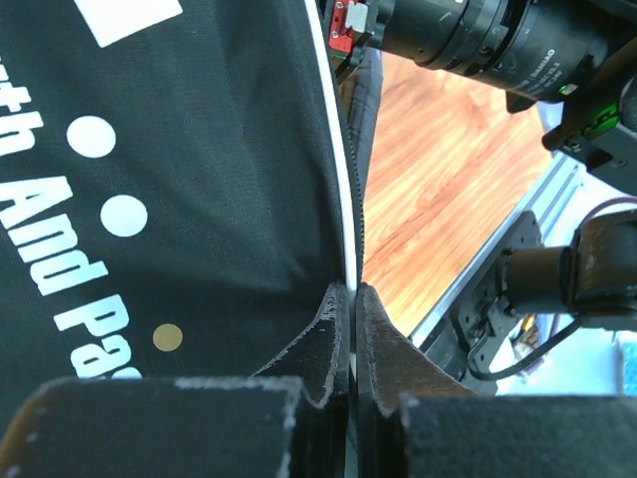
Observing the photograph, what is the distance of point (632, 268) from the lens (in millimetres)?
315

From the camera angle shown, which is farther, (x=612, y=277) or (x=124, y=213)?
(x=612, y=277)

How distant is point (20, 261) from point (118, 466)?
161mm

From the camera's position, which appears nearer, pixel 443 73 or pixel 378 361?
pixel 378 361

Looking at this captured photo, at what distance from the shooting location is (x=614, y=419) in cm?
3.1

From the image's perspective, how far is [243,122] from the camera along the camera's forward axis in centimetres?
16.4

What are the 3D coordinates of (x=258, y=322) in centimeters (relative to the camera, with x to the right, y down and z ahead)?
(-2.3, 3.3, 18.2)

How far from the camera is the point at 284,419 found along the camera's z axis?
0.03 m

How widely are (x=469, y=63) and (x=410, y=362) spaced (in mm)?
147

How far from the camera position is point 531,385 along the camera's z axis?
0.46 metres

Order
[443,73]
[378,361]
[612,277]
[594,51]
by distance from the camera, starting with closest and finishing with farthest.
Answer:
1. [378,361]
2. [594,51]
3. [612,277]
4. [443,73]

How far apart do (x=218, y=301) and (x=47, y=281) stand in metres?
0.06

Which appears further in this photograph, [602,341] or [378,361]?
[602,341]

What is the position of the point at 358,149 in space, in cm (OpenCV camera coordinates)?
(2.6, -5.6, 28.6)

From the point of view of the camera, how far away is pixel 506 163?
18.65 inches

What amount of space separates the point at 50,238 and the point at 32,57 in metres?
0.06

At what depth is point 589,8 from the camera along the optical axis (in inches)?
6.91

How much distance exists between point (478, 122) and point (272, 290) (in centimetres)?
34.4

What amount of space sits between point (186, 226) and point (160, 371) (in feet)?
0.19

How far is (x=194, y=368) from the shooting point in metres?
0.18

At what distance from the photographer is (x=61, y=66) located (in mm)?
161

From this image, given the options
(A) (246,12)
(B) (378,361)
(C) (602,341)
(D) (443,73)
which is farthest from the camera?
(C) (602,341)

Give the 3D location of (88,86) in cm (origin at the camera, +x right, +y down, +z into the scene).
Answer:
(-7.8, -5.2, 16.2)
